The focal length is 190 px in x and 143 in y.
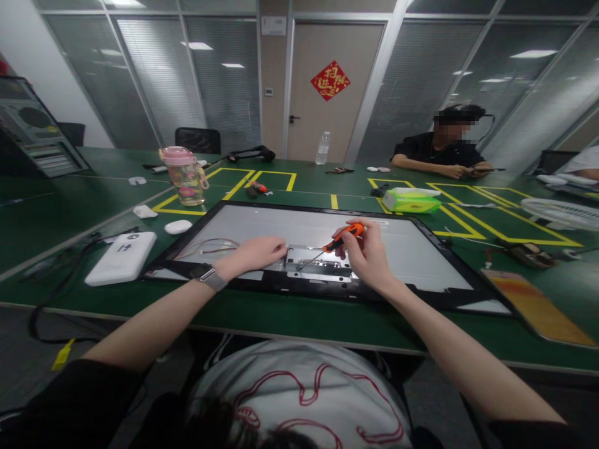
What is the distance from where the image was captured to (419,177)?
1099mm

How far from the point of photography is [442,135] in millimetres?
1317

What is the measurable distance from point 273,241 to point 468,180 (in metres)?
1.325

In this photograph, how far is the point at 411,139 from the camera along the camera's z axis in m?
1.397

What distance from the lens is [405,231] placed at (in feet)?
1.750

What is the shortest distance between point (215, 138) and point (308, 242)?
1765mm

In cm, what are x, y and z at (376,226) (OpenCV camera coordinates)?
(11.0, 0.4, 28.6)

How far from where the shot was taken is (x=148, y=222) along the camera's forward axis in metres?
0.493

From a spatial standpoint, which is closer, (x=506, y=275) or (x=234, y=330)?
(x=234, y=330)

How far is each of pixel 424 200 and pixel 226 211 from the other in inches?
24.36

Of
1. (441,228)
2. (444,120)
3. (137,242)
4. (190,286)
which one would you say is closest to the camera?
(190,286)

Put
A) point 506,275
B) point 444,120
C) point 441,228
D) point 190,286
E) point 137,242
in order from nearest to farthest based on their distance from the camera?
point 190,286, point 137,242, point 506,275, point 441,228, point 444,120

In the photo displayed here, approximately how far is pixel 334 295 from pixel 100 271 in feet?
1.308

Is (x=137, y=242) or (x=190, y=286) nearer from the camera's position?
(x=190, y=286)

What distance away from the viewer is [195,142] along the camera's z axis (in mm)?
1639

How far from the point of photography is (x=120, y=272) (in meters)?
0.316

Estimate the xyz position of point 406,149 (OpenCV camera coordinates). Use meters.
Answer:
(0.814, -0.765, 1.480)

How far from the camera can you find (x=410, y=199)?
2.056 feet

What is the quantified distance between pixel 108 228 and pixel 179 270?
0.942ft

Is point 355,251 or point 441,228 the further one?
point 441,228

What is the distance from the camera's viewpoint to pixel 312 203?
2.147 ft

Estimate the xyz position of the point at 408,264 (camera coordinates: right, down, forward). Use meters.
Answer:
(0.230, 0.110, 0.428)

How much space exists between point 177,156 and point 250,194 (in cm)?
26.9
